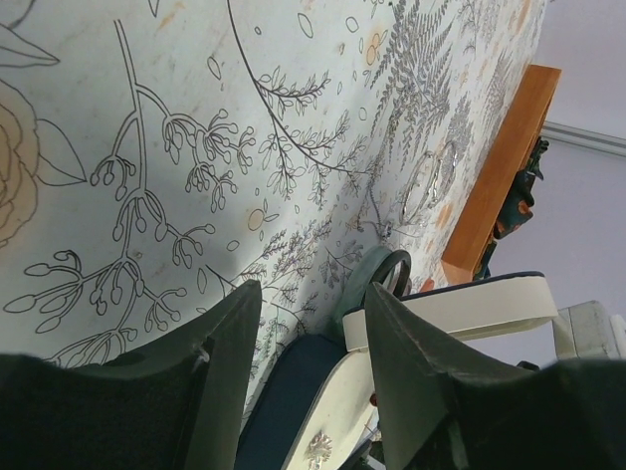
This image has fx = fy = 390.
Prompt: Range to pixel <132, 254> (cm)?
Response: 10.6 cm.

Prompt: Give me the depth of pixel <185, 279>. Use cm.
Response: 12.8 cm.

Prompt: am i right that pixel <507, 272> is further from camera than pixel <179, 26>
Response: Yes.

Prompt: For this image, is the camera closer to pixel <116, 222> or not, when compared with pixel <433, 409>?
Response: No.

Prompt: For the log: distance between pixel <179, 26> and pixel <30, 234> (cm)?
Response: 5.8 cm.

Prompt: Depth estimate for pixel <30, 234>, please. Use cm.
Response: 8.2 cm.

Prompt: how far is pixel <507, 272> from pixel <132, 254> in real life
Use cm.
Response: 88.4 cm.

